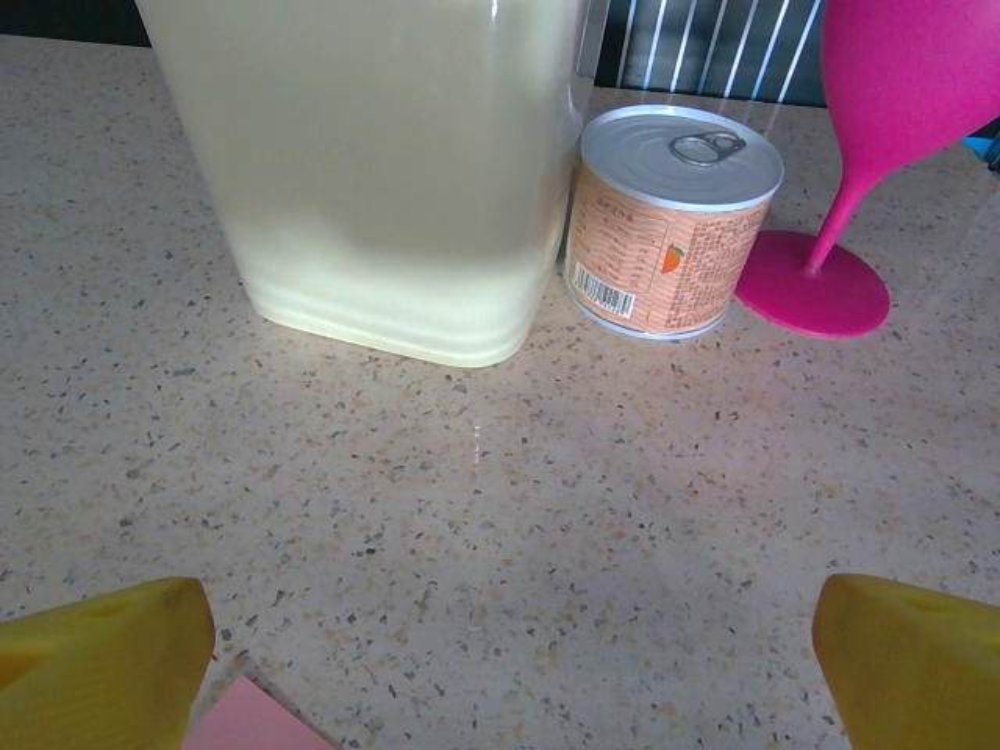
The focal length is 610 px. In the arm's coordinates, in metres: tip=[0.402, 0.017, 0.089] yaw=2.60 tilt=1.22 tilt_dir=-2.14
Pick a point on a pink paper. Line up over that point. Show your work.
Pink paper: at (244, 719)
Spot straight below the gripper: (487, 742)
Gap right in the image ≈ -0.060 m
Gap up in the image ≈ 0.005 m
Image right, in the arm's axes = (cos(yaw), sin(yaw)) = (cos(2.60), sin(2.60)) = (-0.857, 0.516)
Image up, in the arm's axes = (-sin(yaw), cos(yaw)) = (-0.516, -0.857)
Move = gap right × image right + gap up × image up = -0.060 × (-0.857, 0.516) + 0.005 × (-0.516, -0.857) = (0.049, -0.035) m
New position = tip + move = (0.402, 0.017) + (0.049, -0.035) = (0.451, -0.018) m
Distance to move = √(0.049² + (-0.035)²) = 0.060 m
Lined up to begin with (within 0.02 m)? 0.060 ≥ 0.02, so no
